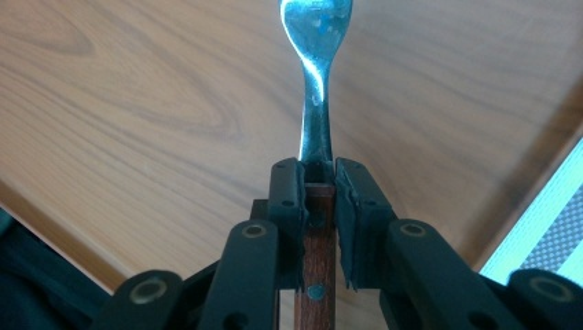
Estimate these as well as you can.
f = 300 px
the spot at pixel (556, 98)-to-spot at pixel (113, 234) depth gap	6.9 cm
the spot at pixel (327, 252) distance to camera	9.3 cm
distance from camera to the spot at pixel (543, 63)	11.6 cm
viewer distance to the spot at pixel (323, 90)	9.5 cm
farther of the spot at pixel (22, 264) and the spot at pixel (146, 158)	the spot at pixel (22, 264)
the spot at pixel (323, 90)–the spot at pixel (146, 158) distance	12.3 cm
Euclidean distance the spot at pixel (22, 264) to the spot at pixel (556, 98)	41.4 cm
